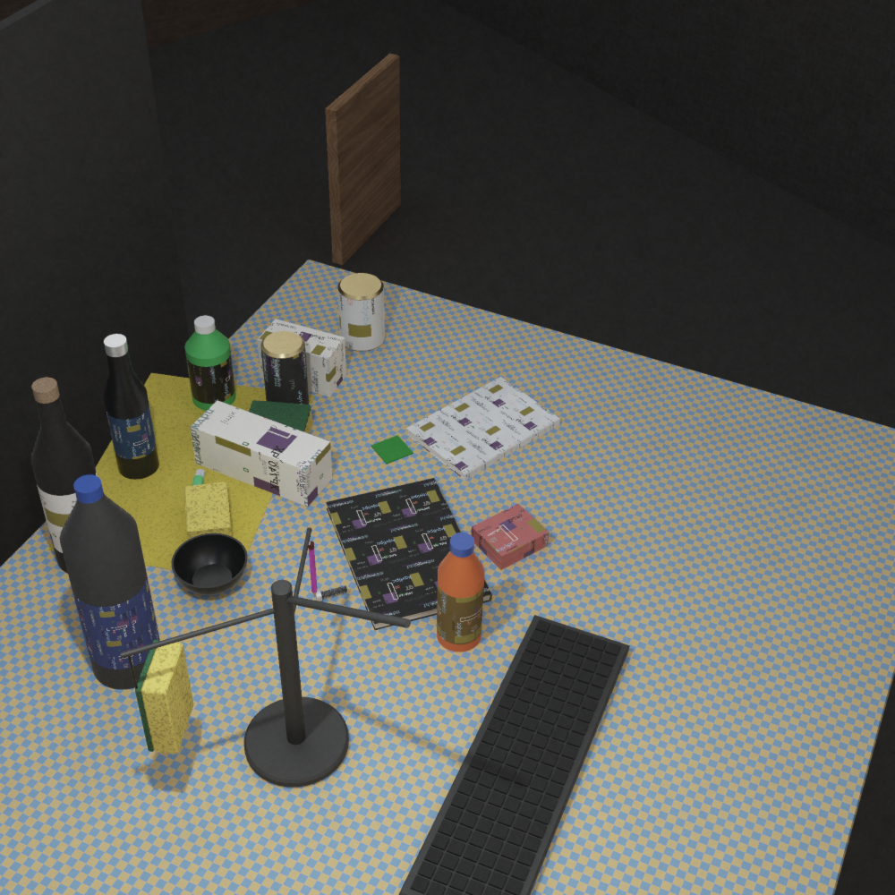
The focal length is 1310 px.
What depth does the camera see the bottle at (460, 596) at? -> approx. 1.62 m
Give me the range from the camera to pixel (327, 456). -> approx. 1.88 m
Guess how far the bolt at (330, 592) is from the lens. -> approx. 1.75 m
